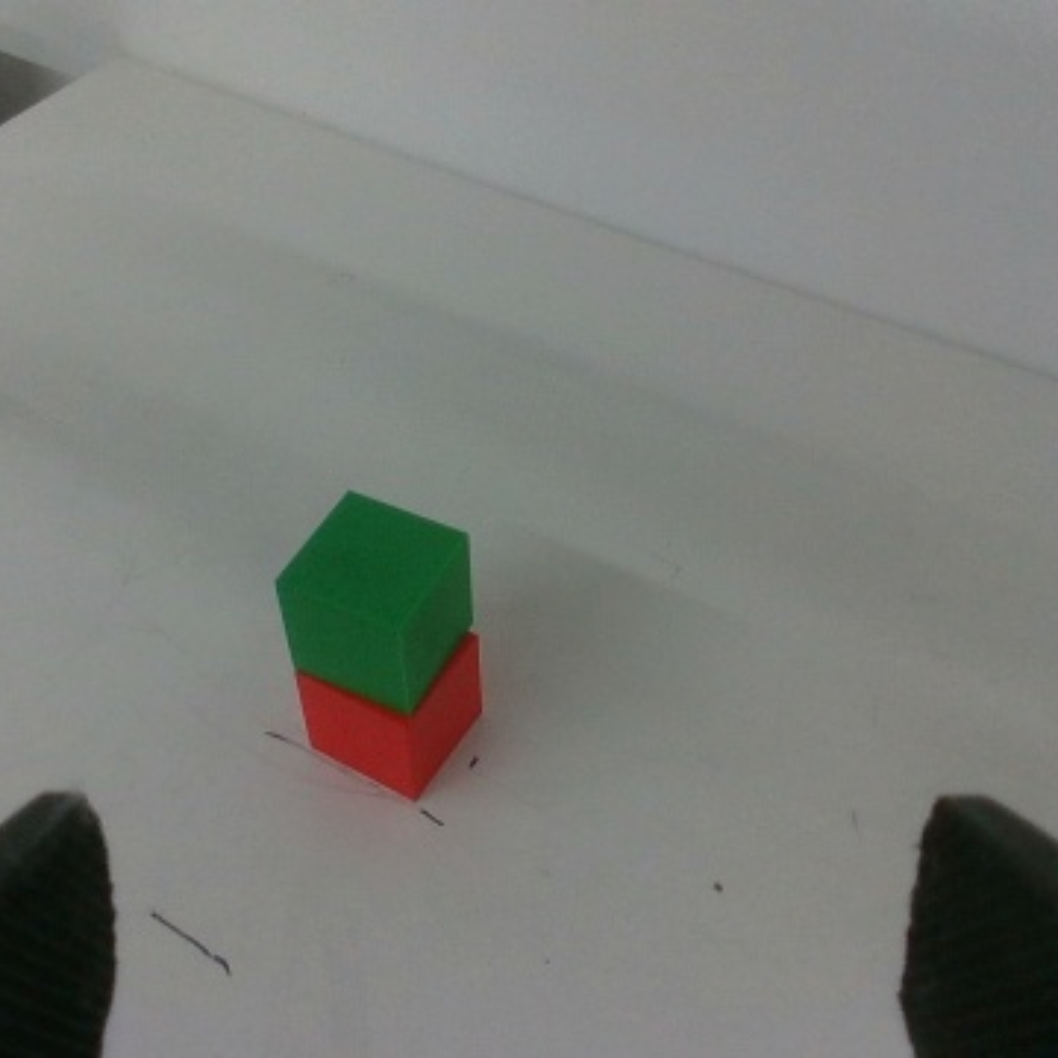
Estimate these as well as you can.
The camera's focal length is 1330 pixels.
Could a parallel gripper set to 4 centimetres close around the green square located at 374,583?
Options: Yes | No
No

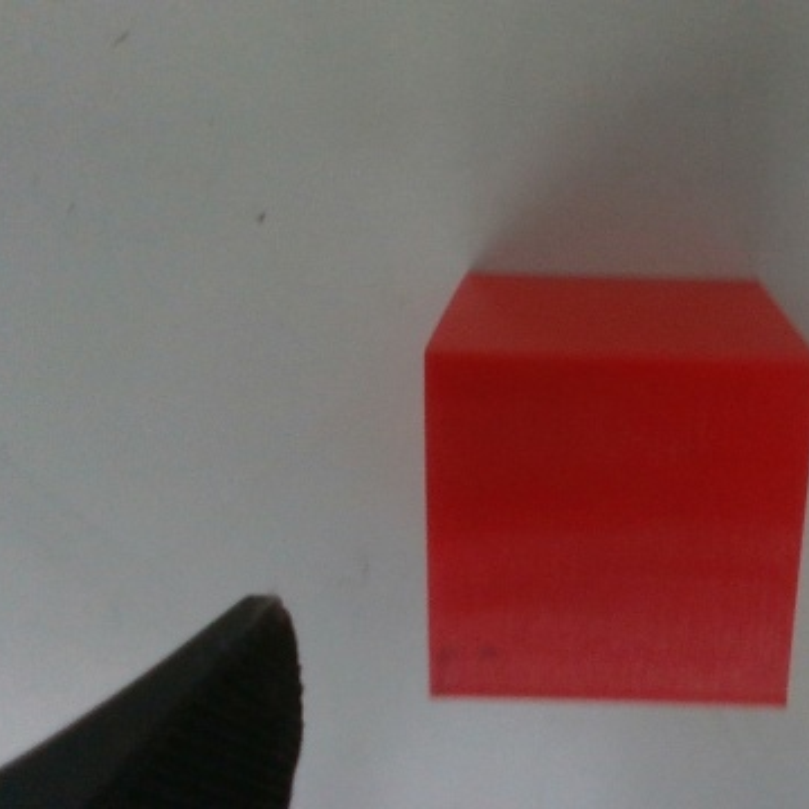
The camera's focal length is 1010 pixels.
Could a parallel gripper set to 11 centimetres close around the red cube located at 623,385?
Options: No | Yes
Yes

